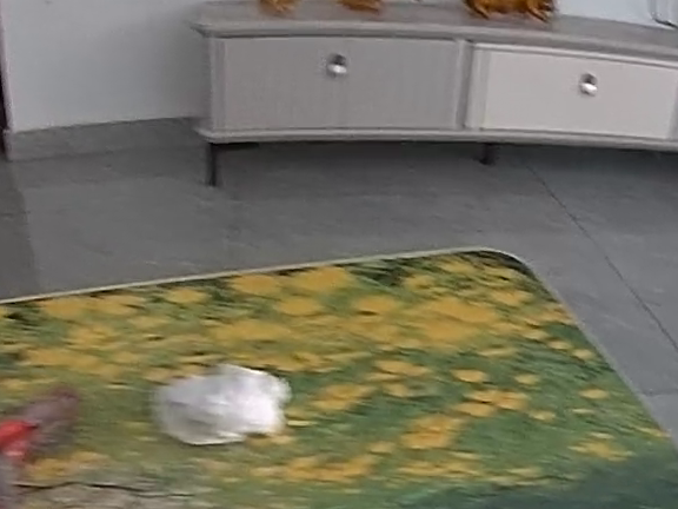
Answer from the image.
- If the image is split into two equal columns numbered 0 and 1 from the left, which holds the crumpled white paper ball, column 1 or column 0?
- column 0
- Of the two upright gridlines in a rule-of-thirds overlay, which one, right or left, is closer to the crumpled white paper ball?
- left
